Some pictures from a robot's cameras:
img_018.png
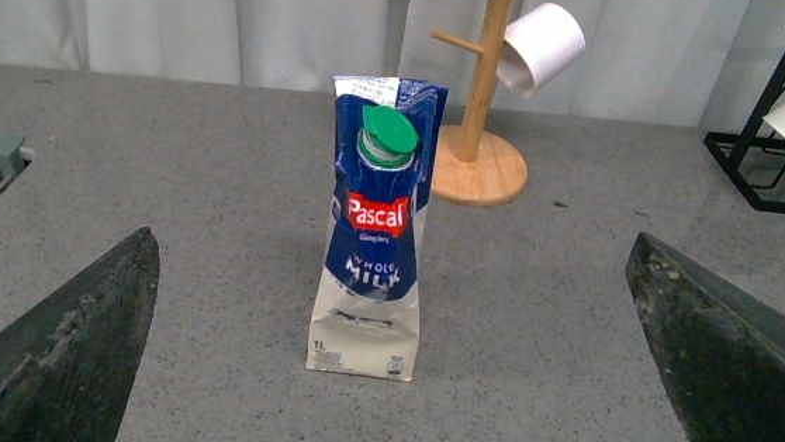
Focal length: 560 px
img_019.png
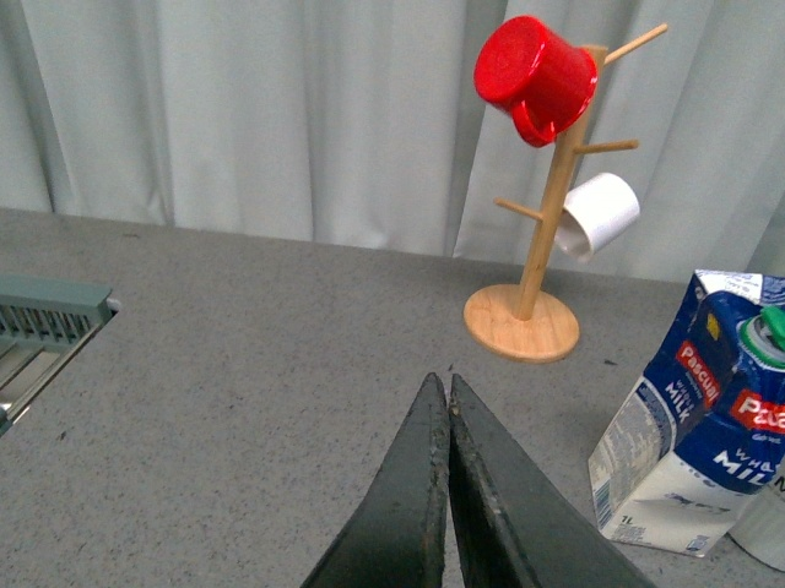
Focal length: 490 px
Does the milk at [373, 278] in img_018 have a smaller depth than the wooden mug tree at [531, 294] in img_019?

Yes

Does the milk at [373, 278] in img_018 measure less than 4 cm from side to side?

No

